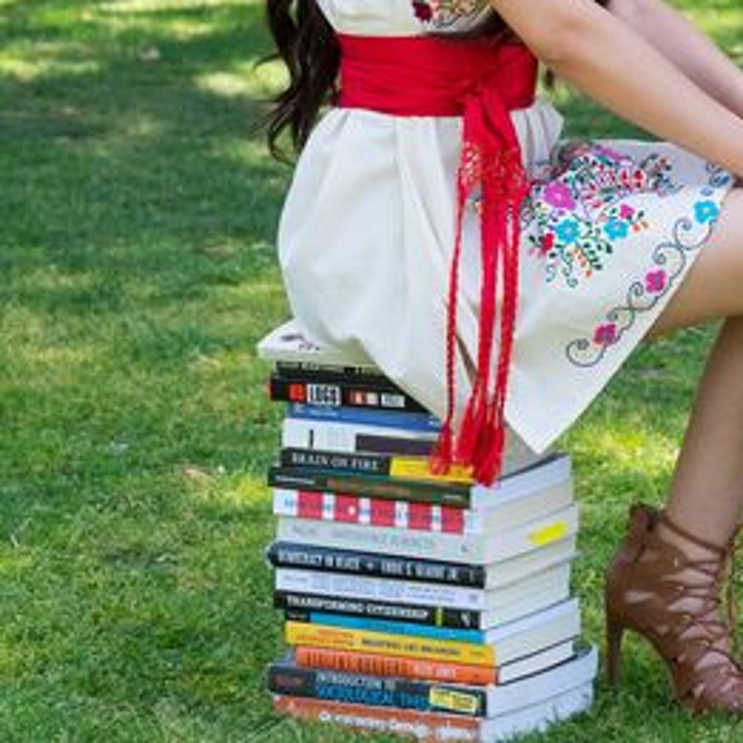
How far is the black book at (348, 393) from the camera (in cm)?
552.6
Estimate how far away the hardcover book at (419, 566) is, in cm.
550.8
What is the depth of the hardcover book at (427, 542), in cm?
549.3
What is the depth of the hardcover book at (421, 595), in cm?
552.2
